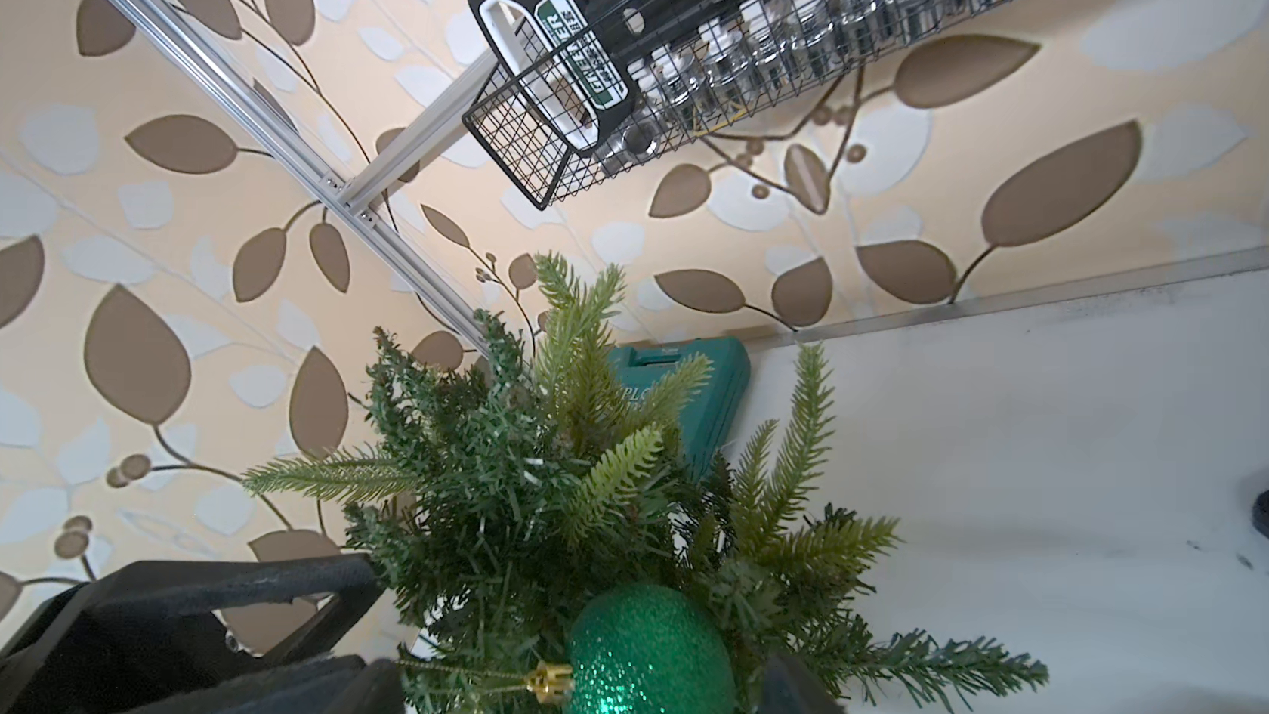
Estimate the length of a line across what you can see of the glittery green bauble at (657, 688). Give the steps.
Physical size ≈ 4.8 cm
Edge pixels: (574, 684), (734, 692)
Size in the image = sqrt((734 - 574)^2 + (692 - 684)^2) = 160 px
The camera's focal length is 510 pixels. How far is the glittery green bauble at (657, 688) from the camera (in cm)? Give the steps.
Depth = focal length * physical size / size in the image = 510 * 4.8 / 160 = 15.3 cm
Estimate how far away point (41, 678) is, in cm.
14.0
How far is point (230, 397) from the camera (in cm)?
65.8
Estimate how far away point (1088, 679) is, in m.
0.306
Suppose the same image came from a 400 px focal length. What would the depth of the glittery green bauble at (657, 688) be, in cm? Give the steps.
Depth = focal length * physical size / size in the image = 400 * 4.8 / 160 = 12.0 cm
